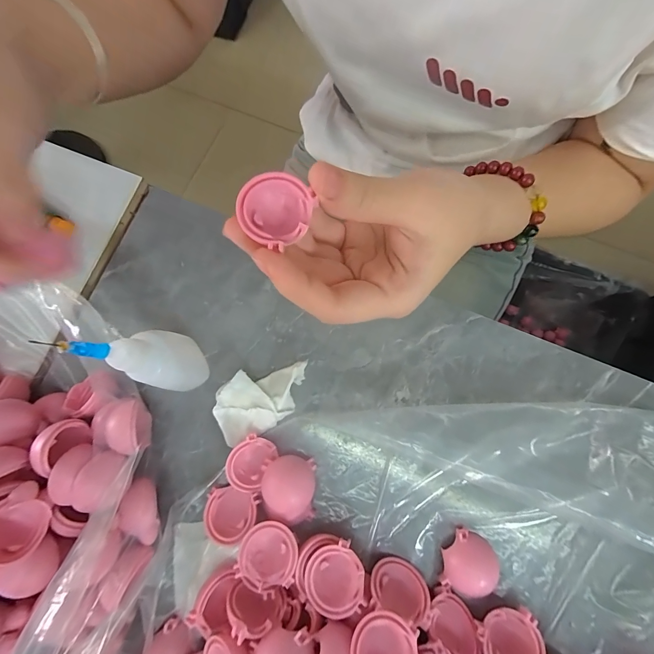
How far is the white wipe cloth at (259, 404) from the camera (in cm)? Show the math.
Edge pixels: (212, 412), (307, 365)
Physical span ≈ 6.3 cm
Apparent span = √((307 − 212)² + (412 − 365)²) = 106 px
Focal length ≈ 320 px
Distance from the camera = focal length × physical span ÷ apparent span = 320 × 6.3 ÷ 106 = 19.0 cm
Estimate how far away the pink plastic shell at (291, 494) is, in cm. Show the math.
Edge pixels: (288, 454), (288, 525)
Physical span ≈ 4.0 cm
Apparent span = 525 − 454 = 71 px
Distance from the camera = focal length × physical span ÷ apparent span = 320 × 4.0 ÷ 71 = 18.0 cm
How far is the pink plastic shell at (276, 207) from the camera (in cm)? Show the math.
Edge pixels: (235, 205), (317, 205)
Physical span ≈ 3.3 cm
Apparent span = 317 − 235 = 82 px
Distance from the camera = focal length × physical span ÷ apparent span = 320 × 3.3 ÷ 82 = 12.9 cm
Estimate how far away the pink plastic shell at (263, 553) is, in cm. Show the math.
Edge pixels: (264, 521), (264, 594)
Physical span ≈ 3.8 cm
Apparent span = 594 − 521 = 73 px
Distance from the camera = focal length × physical span ÷ apparent span = 320 × 3.8 ÷ 73 = 16.7 cm
